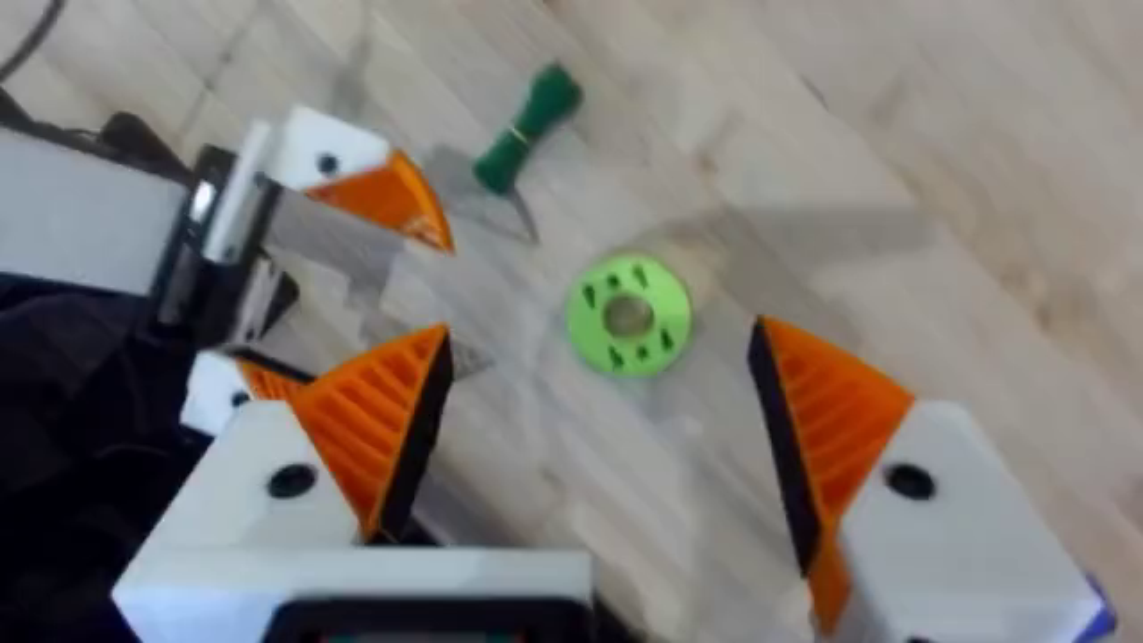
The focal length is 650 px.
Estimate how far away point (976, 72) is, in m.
0.431
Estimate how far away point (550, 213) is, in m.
0.486
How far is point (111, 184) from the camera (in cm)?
28.6
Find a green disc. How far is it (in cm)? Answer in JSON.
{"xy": [629, 302], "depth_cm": 48.2}
